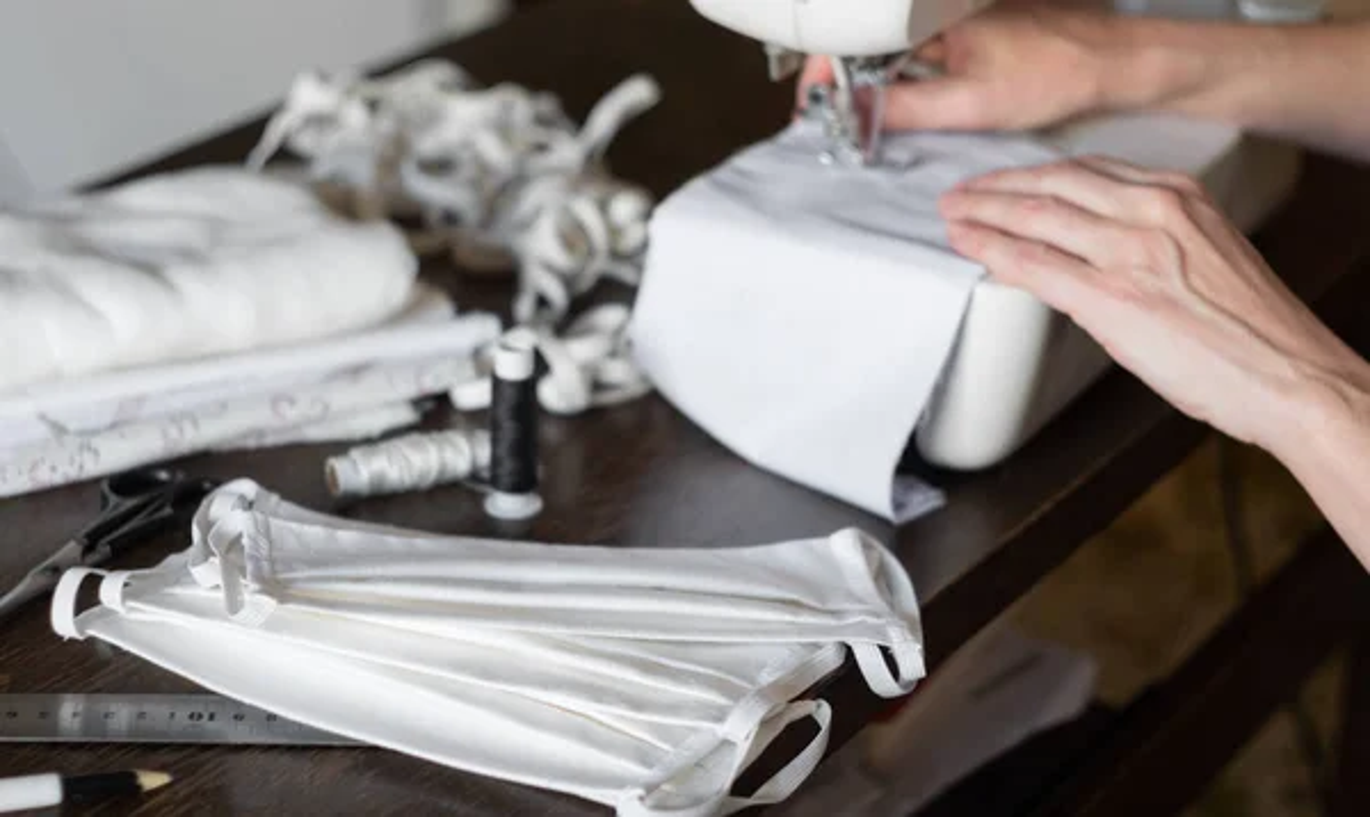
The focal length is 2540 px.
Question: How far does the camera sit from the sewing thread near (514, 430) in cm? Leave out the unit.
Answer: 101.7

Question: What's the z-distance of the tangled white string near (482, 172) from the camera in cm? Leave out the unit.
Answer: 122.9

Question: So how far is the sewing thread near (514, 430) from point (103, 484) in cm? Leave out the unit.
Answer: 16.6

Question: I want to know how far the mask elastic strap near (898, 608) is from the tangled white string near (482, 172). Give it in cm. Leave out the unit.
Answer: 36.3

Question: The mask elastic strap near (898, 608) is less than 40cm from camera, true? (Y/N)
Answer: N

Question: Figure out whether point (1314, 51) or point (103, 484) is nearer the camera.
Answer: point (103, 484)

